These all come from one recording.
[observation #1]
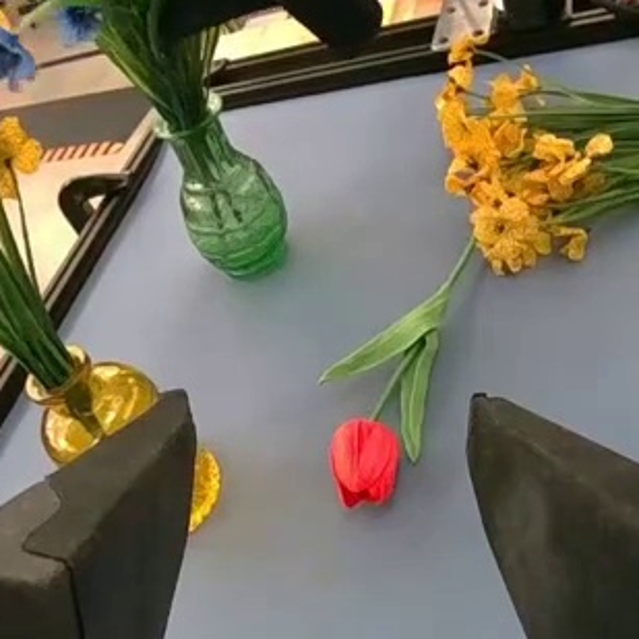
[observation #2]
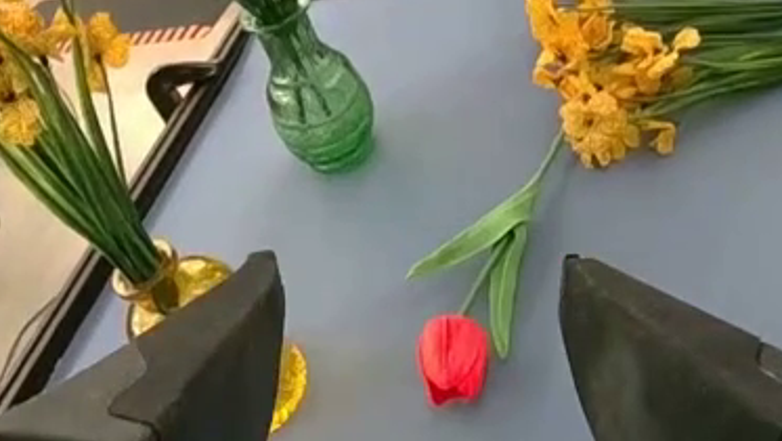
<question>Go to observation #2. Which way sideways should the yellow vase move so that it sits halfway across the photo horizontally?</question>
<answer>right</answer>
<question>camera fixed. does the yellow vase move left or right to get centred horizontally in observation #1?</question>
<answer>right</answer>
